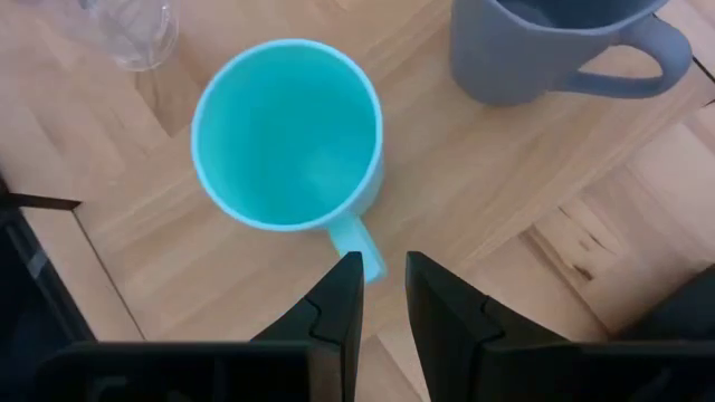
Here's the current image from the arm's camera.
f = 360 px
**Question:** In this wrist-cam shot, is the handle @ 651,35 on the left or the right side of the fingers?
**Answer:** right

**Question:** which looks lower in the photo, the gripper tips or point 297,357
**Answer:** point 297,357

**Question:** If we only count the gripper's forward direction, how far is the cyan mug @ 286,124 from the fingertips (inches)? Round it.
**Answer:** 5

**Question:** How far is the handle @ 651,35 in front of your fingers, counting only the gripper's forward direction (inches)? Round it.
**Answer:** 3

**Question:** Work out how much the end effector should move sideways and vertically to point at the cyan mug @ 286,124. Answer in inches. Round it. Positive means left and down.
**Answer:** [2, -1]

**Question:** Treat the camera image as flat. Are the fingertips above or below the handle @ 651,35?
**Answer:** below

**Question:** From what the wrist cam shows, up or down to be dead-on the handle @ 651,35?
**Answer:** up

